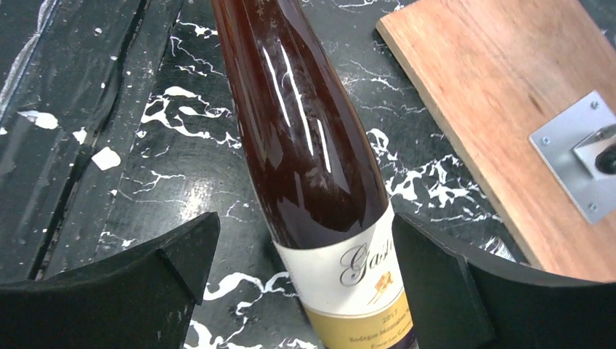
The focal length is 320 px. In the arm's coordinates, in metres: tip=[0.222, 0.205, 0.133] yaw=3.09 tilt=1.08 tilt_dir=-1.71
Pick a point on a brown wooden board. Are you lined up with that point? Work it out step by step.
Brown wooden board: at (503, 59)
Spot straight below the gripper: (303, 218)
Offset right in the picture ~ 0.219 m
Offset up in the picture ~ 0.167 m
Picture right, in the arm's axes = (cos(yaw), sin(yaw)) = (cos(3.09), sin(3.09)) = (-0.999, 0.052)
Picture up, in the arm's axes = (-sin(yaw), cos(yaw)) = (-0.052, -0.999)
Move = offset right * picture right + offset up * picture up = 0.219 * (-0.999, 0.052) + 0.167 * (-0.052, -0.999) = (-0.227, -0.155) m
Goal = tip + move = (0.222, 0.205) + (-0.227, -0.155) = (-0.005, 0.050) m
Distance to move = sqrt((-0.227)**2 + (-0.155)**2) = 0.275 m
Lined up (within 0.02 m)? 0.275 >= 0.02, so no
